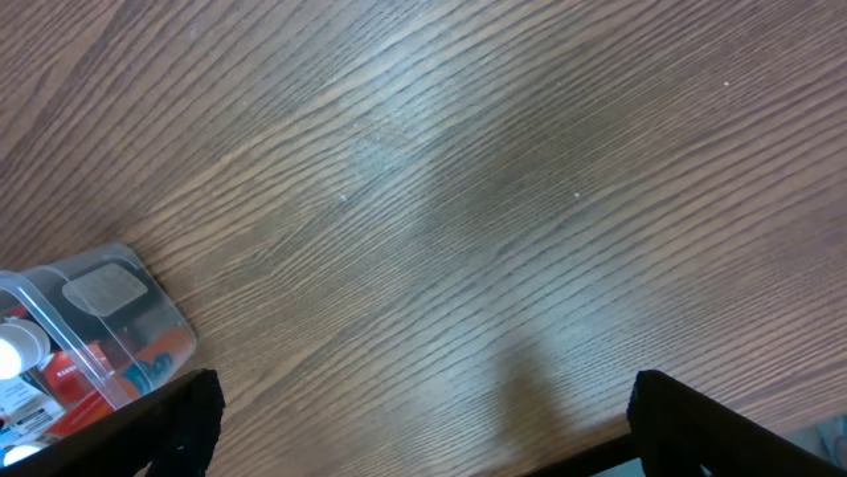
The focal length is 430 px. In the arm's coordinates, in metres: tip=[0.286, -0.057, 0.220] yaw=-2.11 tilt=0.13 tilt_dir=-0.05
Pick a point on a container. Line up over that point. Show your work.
Container: pixel (93, 297)
Going straight down, the gripper lands at: (440, 186)
Error right in the picture ≈ -0.238 m
Error up in the picture ≈ -0.070 m
Picture right, in the arm's axes = (cos(yaw), sin(yaw)) = (cos(-2.11), sin(-2.11)) = (-0.513, -0.858)
Picture up, in the arm's axes = (-sin(yaw), cos(yaw)) = (0.858, -0.513)
Move = error right · picture right + error up · picture up = -0.238 · (-0.513, -0.858) + (-0.070) · (0.858, -0.513) = (0.062, 0.240) m
Target = tip + move = (0.286, -0.057) + (0.062, 0.240) = (0.348, 0.183) m
Length of the move = √(0.062² + 0.240²) = 0.248 m
Lined up before moving (within 0.02 m)? 0.248 ≥ 0.02, so no
